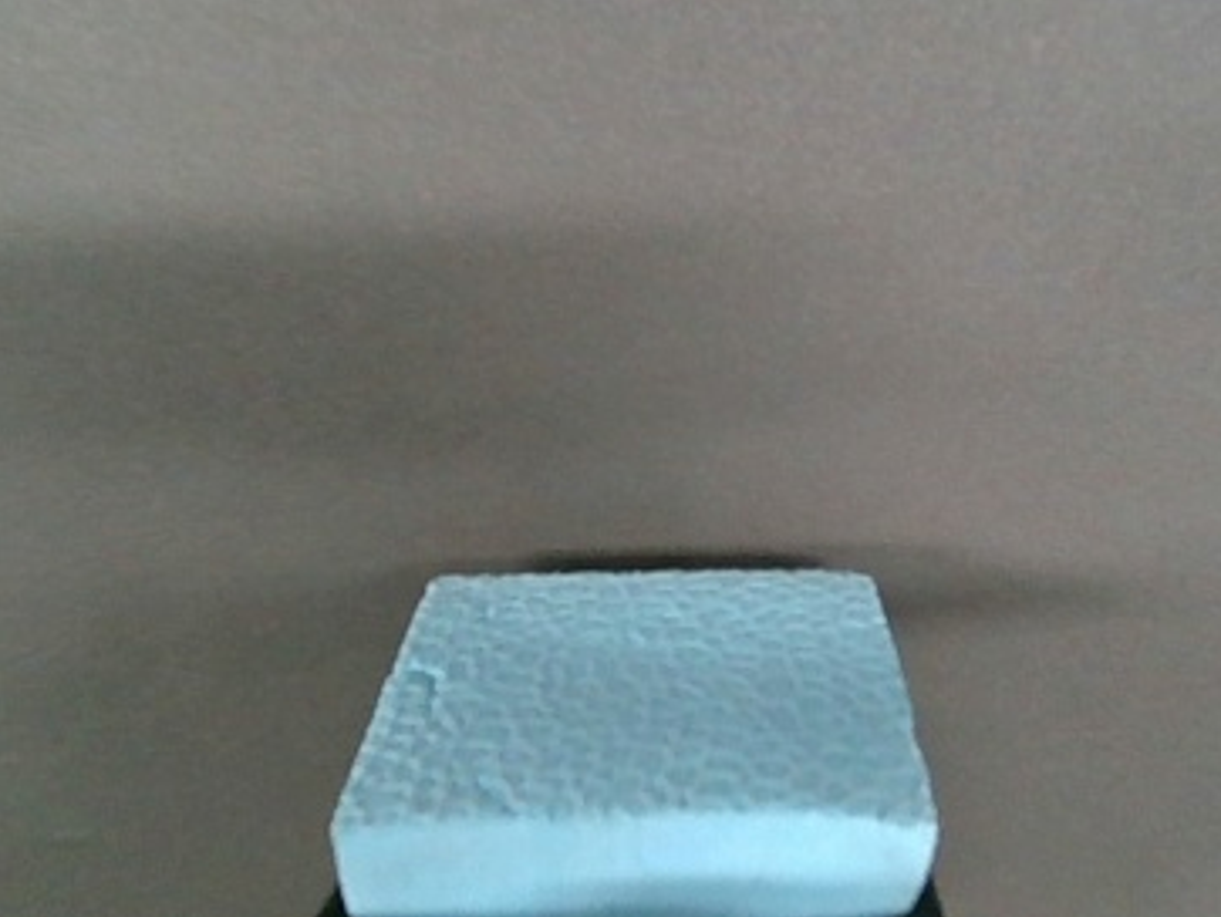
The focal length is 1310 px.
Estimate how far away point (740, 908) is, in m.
0.130
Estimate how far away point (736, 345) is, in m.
0.176
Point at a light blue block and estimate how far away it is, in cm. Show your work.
Position in the image: (639, 814)
Endpoints: (352, 905), (909, 905)
Size in the image = 909 - 352 = 557 px
Actual size ≈ 5.5 cm
Distance from the camera = focal length * actual size / size in the image = 1310 * 5.5 / 557 = 12.9 cm
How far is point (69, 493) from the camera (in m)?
0.180
